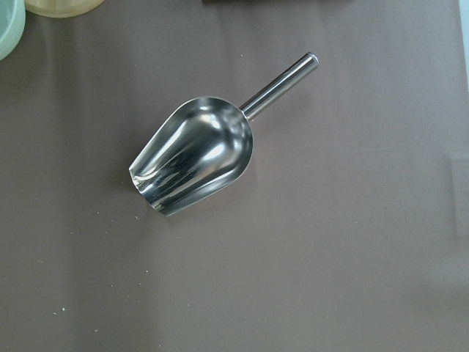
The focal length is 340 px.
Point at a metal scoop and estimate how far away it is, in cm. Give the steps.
Location: (199, 152)
Edges: (200, 97), (252, 149)
Size in pixels = sqrt((252 - 200)**2 + (149 - 97)**2) = 74 px
Physical size ~ 7.6 cm
Depth = focal length * physical size / size in pixels = 340 * 7.6 / 74 = 34.9 cm
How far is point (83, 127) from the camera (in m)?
0.386
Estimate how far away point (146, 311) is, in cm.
38.9
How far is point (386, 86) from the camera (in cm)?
41.0
